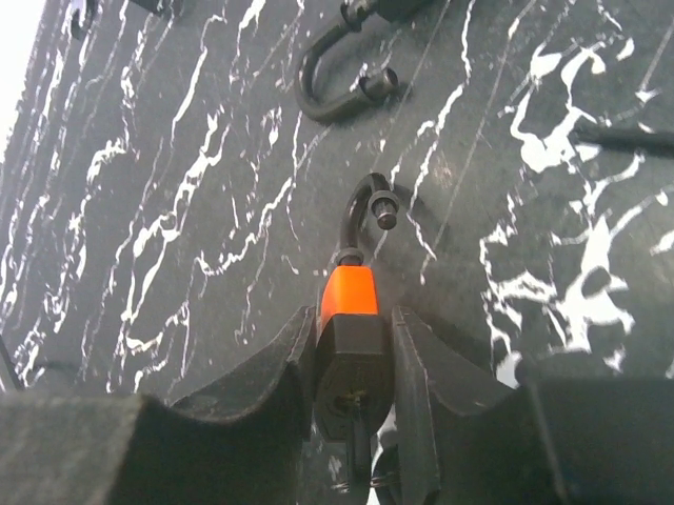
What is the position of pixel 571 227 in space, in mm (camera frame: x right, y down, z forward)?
(72, -8, 136)

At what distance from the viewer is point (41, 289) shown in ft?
1.332

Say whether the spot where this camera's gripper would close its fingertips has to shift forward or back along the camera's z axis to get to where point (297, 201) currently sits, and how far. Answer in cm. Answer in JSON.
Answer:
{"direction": "forward", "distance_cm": 6.5}

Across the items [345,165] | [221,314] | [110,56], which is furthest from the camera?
[110,56]

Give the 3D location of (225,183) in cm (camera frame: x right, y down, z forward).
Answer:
(-6.0, -3.8, 25.3)

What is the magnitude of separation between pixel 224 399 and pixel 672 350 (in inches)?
4.52

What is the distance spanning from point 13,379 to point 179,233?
276 mm

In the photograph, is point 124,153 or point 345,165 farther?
point 124,153

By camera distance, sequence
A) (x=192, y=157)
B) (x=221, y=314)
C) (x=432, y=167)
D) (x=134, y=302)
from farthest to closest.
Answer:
(x=134, y=302)
(x=192, y=157)
(x=221, y=314)
(x=432, y=167)

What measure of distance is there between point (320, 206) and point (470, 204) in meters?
0.071

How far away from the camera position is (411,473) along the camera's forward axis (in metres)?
0.091

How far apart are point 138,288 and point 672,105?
289 millimetres

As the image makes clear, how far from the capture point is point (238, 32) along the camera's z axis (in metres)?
0.265

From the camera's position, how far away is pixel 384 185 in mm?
171

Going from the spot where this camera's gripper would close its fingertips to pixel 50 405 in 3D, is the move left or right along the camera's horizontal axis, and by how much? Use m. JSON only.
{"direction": "left", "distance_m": 0.022}

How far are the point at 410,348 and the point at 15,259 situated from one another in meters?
0.489

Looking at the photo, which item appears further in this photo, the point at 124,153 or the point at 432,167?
the point at 124,153

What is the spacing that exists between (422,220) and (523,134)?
46 millimetres

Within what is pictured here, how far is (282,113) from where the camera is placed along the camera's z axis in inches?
9.05

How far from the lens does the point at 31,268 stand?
16.94 inches

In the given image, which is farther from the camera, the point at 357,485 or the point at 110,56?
the point at 110,56

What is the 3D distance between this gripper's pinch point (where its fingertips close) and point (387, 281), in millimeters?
34

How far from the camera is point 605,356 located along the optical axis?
125mm

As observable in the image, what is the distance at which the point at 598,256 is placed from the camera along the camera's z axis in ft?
0.426

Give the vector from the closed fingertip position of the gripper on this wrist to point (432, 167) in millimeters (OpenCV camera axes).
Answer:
(35, -51, 21)

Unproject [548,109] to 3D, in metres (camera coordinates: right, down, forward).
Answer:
(0.069, -0.047, 0.145)

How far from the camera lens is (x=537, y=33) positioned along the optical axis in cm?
15.1
